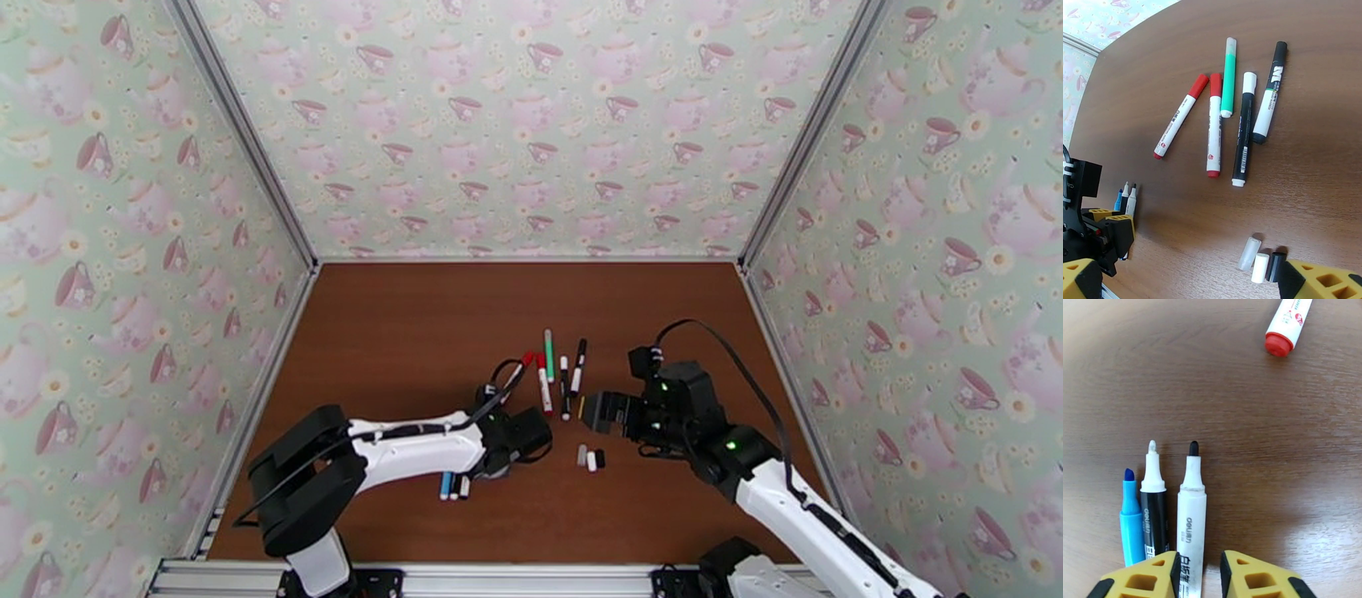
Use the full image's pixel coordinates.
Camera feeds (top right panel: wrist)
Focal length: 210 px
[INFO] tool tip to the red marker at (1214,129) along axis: 194 millimeters
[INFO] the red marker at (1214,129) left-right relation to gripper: right
